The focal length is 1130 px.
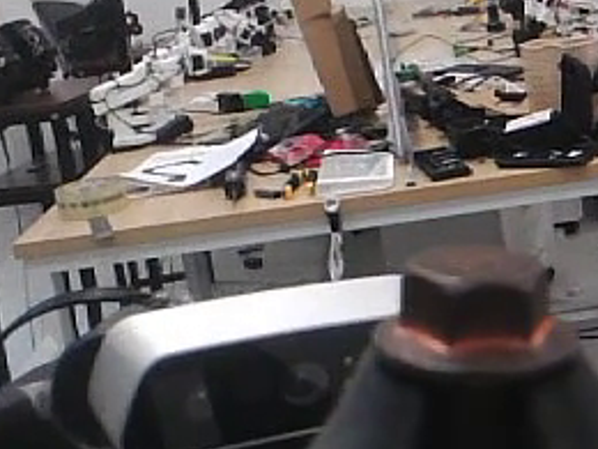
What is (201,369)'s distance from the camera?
236mm

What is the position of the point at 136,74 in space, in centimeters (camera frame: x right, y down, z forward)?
(-35.8, -33.6, 257.7)

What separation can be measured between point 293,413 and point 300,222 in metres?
1.564

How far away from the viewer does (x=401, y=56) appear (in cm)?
325.8

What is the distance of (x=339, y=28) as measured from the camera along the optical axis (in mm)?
2243

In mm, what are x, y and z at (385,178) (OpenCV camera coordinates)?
(140, -75, 1851)

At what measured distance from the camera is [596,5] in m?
2.982

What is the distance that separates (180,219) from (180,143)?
0.628 m

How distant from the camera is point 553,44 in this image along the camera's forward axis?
203.7 centimetres

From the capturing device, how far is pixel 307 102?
7.905ft

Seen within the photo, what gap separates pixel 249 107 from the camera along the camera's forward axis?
2.674m

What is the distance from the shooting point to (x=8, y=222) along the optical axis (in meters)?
2.792

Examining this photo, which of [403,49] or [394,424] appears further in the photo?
[403,49]

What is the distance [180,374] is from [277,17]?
3.750 metres

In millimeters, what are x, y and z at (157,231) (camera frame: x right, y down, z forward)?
(-218, 8, 1830)

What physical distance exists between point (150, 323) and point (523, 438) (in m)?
0.150

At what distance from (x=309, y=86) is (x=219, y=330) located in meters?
2.608

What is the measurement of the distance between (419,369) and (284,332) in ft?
0.434

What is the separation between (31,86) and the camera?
2838mm

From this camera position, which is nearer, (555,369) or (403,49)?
(555,369)
